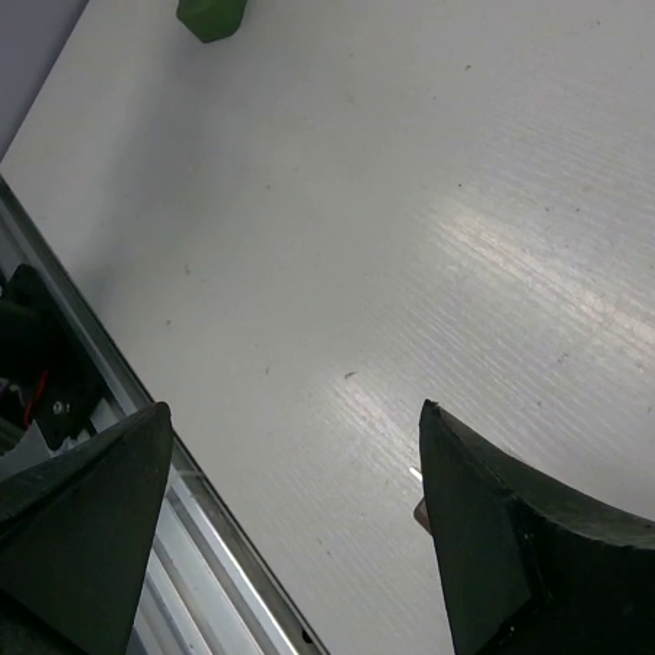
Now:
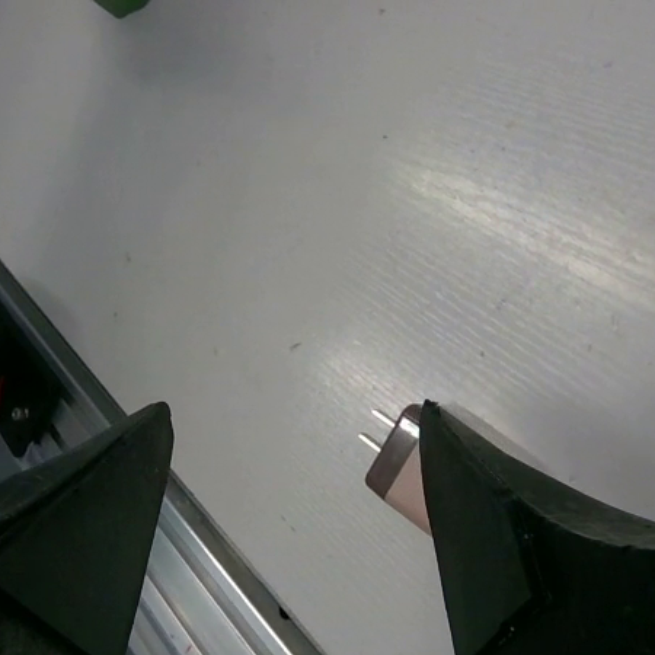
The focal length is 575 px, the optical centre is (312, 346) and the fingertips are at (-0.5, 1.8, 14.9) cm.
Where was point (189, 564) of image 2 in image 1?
[217, 576]
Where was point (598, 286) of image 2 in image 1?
out of view
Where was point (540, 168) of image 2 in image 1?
[614, 233]
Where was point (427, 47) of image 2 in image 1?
[510, 105]
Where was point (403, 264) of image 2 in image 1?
[467, 308]
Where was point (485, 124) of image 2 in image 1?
[562, 185]
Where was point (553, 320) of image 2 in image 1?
[614, 380]
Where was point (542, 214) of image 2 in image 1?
[611, 277]
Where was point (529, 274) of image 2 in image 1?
[593, 332]
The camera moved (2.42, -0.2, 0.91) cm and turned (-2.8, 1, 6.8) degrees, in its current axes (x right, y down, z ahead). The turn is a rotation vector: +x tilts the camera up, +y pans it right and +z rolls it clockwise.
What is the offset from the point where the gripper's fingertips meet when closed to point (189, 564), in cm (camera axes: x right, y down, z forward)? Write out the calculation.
Match in image 1: (217, 576)
Lens distortion: small
Corrected for the turn = (217, 576) rotated by (2.8, -1, -6.8) degrees = (234, 555)
Disparity in x = 234 - 189 = 45 px
Pixels from centre = 234 - 312 = -78 px
Depth = (focal length * move right - pixels from centre * move ahead) / disparity = (575 * 2.42 - (-78) * 0.91) / 45 = (1391.5 - (-70.98)) / 45 = 1462.48 / 45 = 32.5 cm
Right of the camera = (x - centre x) * depth / focal length = (189 - 312) * 32.5 / 575 = -7.0 cm
Down from the camera = (y - centre y) * depth / focal length = (564 - 346) * 32.5 / 575 = 12.3 cm
Offset = (right, down, depth) - fingertips = (-7.0, 12.3, 32.5) - (-0.5, 1.8, 14.9) = (-6.5, 10.5, 17.6) cm
Between the fingers? no
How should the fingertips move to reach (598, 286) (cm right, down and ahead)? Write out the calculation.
Match in image 1: out of view, so can't triangulate
Estimated depth ~ 21.7 cm
Right of the camera = (x - centre x) * depth / focal length = (598 - 312) * 21.7 / 575 = 10.8 cm
Down from the camera = (y - centre y) * depth / focal length = (286 - 346) * 21.7 / 575 = -2.3 cm
Offset = (right, down, depth) - fingertips = (10.8, -2.3, 21.7) - (-0.5, 1.8, 14.9) = (11.3, -4.1, 6.8) cm
Between the fingers? no
